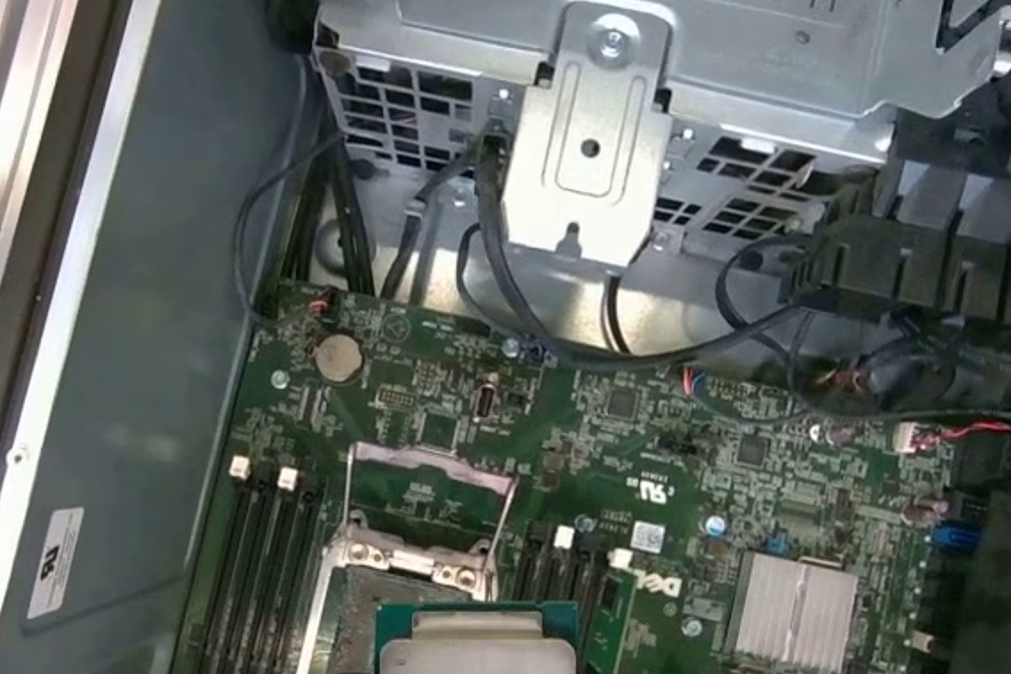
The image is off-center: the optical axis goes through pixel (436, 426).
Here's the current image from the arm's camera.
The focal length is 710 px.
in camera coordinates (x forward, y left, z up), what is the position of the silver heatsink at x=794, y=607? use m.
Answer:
(0.285, -0.145, -0.073)
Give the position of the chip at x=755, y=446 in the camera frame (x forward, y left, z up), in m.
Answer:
(0.300, -0.136, -0.008)
